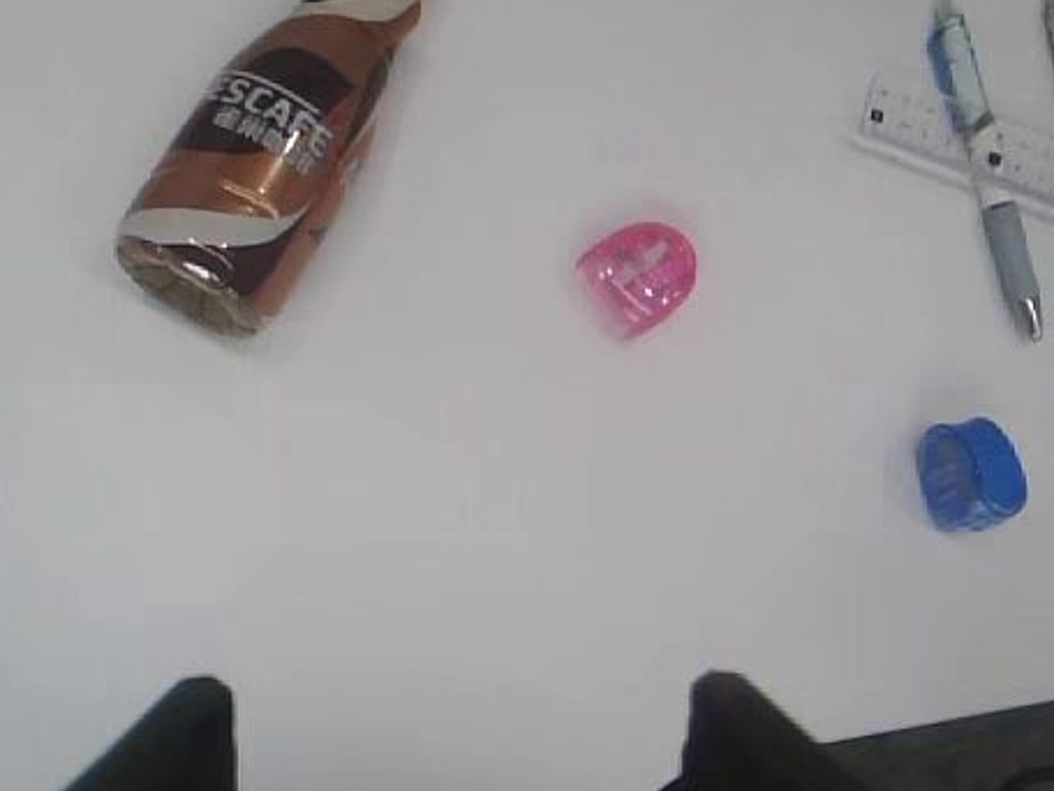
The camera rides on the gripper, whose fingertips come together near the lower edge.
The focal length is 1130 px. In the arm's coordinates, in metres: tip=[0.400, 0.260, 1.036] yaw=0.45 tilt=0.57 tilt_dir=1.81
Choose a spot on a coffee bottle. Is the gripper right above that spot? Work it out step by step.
Coffee bottle: at (269, 144)
Where the gripper would land: (337, 702)
Offset right in the picture: about -0.030 m
Offset up in the picture: about 0.174 m
Picture right, in the arm's axes = (cos(yaw), sin(yaw)) = (cos(0.45), sin(0.45)) = (0.900, 0.435)
Picture up, in the arm's axes = (-sin(yaw), cos(yaw)) = (-0.435, 0.900)
Move = offset right * picture right + offset up * picture up = -0.030 * (0.900, 0.435) + 0.174 * (-0.435, 0.900) = (-0.103, 0.144) m
Target = tip + move = (0.400, 0.260) + (-0.103, 0.144) = (0.297, 0.404) m
Distance to move = sqrt((-0.103)^2 + 0.144^2) = 0.177 m
Lined up (within 0.02 m)? 0.177 >= 0.02, so no
